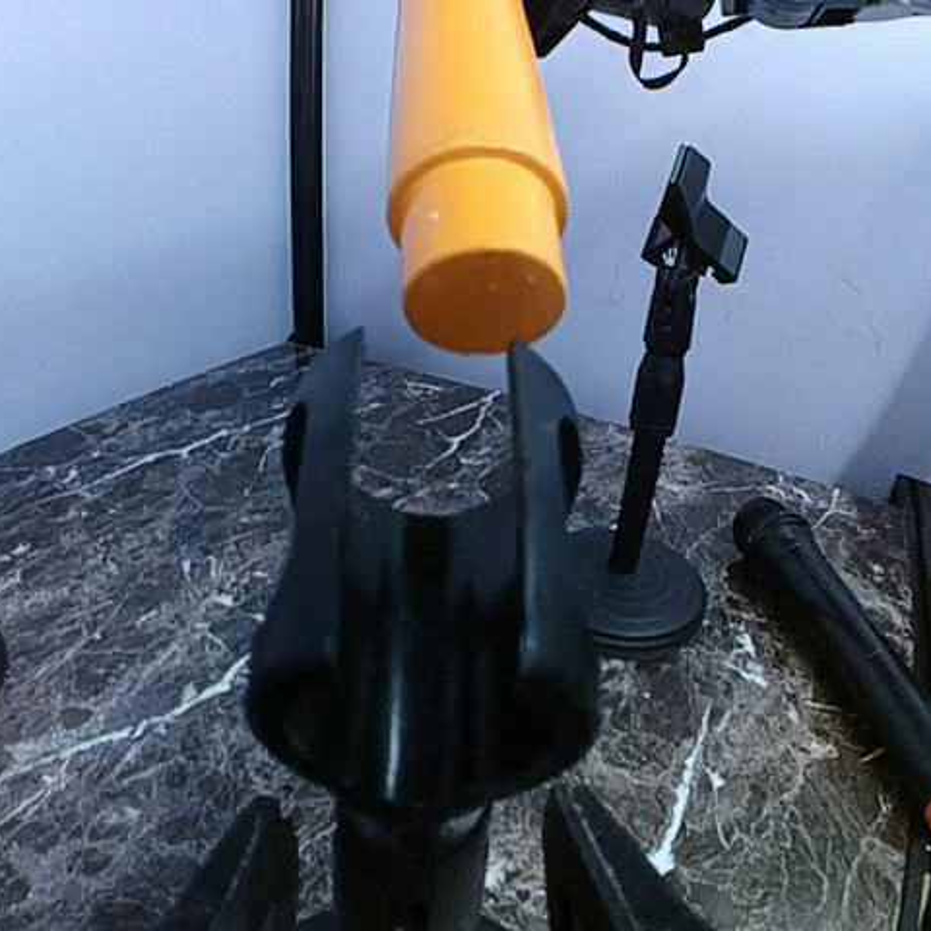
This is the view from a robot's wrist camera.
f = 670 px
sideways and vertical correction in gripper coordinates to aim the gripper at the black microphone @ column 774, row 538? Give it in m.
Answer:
Move 0.221 m right and 0.099 m down.
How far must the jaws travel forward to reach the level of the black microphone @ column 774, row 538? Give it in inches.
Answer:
About 10.0 in along the axis.
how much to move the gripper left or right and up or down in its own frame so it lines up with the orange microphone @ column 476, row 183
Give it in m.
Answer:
Move 0.007 m right and 0.088 m up.
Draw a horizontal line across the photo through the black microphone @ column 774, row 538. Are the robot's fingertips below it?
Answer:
Yes.
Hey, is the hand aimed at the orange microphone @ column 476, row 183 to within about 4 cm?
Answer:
No.
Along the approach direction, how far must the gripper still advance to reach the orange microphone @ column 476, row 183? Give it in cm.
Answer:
Looks like 3.7 cm.
